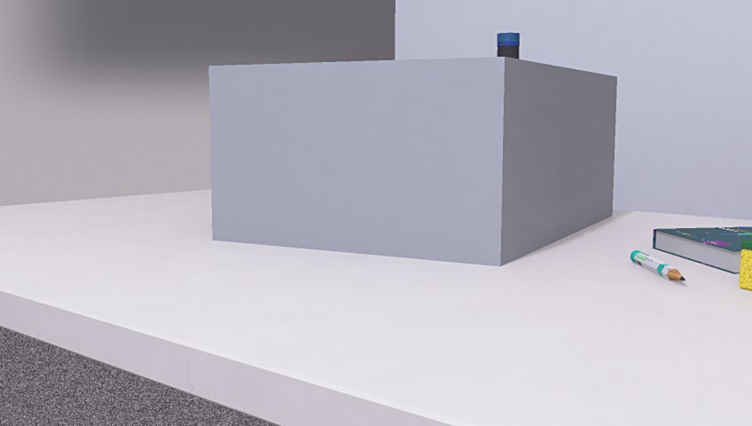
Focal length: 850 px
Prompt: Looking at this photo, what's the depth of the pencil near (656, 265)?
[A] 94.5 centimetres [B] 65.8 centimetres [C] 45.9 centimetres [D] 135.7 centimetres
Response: B

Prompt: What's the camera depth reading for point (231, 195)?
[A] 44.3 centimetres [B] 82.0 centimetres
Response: B

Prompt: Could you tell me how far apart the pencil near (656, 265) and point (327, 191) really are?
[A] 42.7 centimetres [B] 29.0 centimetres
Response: B

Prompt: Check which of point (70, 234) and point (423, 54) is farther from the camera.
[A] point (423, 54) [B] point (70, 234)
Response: A

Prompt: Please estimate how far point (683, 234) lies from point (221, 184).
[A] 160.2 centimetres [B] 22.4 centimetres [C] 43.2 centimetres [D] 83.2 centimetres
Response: C

